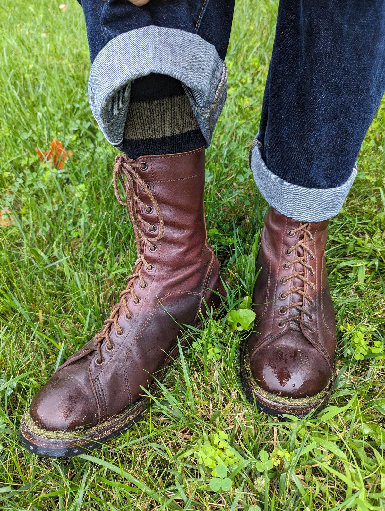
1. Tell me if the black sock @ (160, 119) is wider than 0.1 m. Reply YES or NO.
NO.
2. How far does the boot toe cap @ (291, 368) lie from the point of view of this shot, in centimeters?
Depth: 54.7 cm.
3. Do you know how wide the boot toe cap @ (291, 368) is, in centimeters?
Around 8.8 cm across.
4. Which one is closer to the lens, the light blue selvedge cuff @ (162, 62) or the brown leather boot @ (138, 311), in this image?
the light blue selvedge cuff
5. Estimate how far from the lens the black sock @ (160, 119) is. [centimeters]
About 50.6 cm from the camera.
